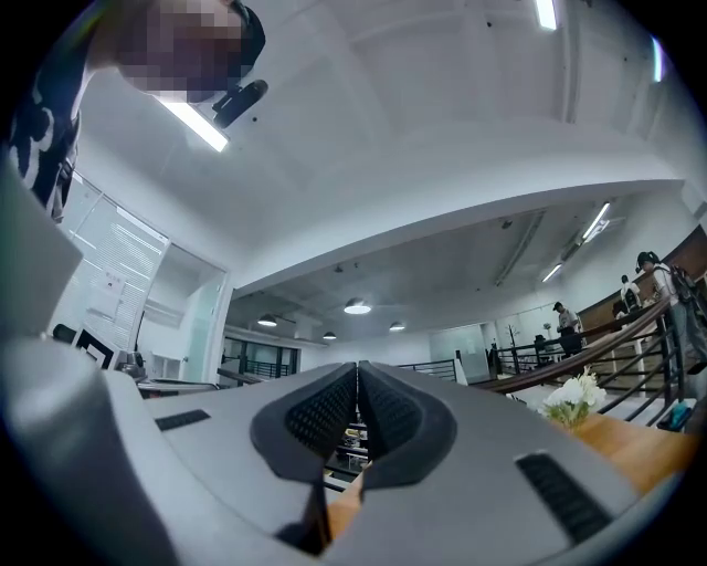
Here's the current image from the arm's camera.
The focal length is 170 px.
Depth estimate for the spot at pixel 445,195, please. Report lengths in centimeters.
~118.8 cm
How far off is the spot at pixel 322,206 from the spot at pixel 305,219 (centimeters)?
~27.4 cm
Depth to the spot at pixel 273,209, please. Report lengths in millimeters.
~2750 mm
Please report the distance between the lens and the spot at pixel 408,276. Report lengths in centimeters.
~459.3 cm
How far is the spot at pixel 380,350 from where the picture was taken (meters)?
~6.881 m
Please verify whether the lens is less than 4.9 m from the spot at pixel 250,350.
No
